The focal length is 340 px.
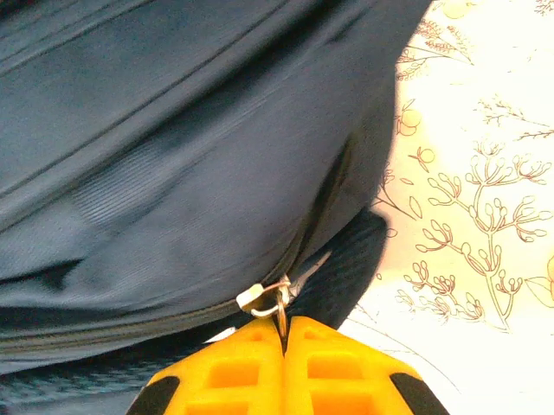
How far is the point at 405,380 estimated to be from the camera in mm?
60

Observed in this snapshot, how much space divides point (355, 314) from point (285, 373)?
106 millimetres

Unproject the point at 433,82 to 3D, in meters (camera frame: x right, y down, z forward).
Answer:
(0.076, -0.062, 0.166)

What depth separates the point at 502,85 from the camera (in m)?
0.16

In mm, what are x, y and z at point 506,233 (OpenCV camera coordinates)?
(104, 12, 154)

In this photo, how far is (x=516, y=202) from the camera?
154 millimetres

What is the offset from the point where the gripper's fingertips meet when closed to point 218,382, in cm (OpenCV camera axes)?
(-1.4, 0.0, -2.4)

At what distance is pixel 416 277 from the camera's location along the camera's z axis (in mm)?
160

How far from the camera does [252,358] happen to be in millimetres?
70

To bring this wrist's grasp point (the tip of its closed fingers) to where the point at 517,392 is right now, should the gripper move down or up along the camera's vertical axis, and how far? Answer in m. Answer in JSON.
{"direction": "down", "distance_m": 0.047}

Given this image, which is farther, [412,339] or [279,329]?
[412,339]

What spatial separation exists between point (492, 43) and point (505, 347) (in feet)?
0.47

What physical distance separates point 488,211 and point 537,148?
1.45 inches

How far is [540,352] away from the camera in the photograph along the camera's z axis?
148 millimetres

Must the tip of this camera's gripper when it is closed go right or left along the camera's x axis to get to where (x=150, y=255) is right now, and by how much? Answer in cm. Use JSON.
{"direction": "left", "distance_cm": 3.9}

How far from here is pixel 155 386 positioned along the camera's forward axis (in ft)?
0.20

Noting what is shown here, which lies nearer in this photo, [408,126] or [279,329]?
[279,329]

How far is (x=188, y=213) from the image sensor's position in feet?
0.32

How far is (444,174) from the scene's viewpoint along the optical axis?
0.16 meters

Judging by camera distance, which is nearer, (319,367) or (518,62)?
(319,367)

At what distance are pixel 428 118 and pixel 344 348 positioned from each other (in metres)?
0.13

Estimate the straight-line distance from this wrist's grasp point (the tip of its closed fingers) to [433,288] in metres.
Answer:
0.10

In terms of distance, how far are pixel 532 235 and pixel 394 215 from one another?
0.06 m

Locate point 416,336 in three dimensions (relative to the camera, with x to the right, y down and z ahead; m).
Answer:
(0.064, 0.061, 0.157)

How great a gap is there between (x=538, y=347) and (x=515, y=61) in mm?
133
